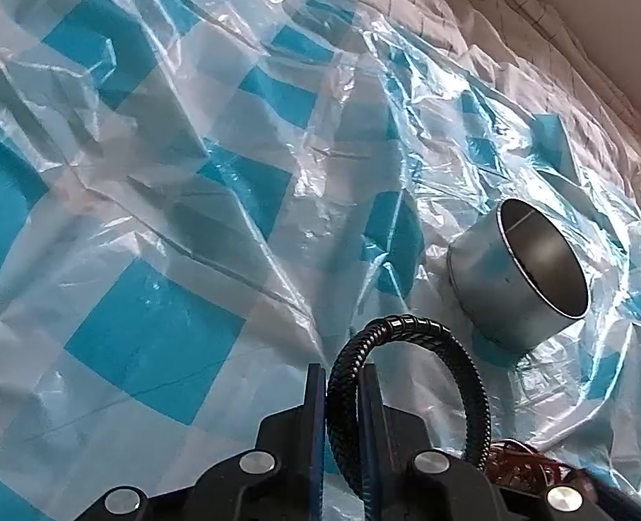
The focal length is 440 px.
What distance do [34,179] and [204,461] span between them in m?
0.13

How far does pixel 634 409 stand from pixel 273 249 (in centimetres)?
32.0

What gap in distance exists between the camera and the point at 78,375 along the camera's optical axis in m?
0.14

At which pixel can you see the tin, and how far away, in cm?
(480,278), 25.4 cm

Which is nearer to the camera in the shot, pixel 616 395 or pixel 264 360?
pixel 264 360

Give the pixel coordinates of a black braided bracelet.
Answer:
[409, 329]

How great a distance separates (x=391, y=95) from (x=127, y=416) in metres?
0.34

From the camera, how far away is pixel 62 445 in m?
0.12

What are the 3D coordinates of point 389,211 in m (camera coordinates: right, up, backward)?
(0.038, 0.028, -0.242)

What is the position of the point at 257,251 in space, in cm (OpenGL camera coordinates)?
(-2.9, 0.4, -20.1)

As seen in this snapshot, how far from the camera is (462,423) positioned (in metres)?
0.21

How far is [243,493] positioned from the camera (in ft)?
0.23

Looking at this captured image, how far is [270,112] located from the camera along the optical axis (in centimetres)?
27.2

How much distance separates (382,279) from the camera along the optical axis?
0.773 feet

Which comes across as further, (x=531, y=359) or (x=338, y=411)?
(x=531, y=359)

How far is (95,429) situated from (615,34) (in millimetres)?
1296

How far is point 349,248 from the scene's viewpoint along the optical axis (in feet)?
0.75

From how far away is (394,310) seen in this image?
0.754ft

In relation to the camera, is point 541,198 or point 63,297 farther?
point 541,198
